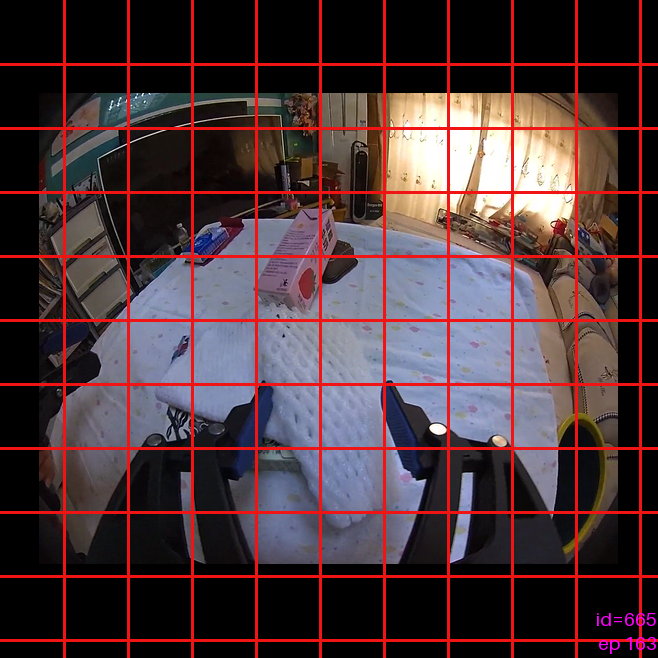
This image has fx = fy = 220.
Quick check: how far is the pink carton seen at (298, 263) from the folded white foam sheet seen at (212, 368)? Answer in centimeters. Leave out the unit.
11.5
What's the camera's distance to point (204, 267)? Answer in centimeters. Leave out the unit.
31.4
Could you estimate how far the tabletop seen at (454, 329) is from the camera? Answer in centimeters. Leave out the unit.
20.9
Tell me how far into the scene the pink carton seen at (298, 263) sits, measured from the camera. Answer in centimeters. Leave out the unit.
19.2
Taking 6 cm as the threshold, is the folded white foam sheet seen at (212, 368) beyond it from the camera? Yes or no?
yes
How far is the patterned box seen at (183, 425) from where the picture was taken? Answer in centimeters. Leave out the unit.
11.6
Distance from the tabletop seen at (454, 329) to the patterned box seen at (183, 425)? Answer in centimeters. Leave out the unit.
25.9
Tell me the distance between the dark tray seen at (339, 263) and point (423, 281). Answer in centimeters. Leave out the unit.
11.3
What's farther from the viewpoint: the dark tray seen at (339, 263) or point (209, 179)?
point (209, 179)
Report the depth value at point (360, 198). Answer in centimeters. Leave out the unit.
200.3
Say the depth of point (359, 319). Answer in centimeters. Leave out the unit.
22.1
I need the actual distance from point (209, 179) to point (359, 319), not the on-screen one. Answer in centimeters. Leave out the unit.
160.5
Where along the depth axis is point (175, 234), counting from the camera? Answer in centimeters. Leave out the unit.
112.0
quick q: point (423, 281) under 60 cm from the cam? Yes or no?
yes
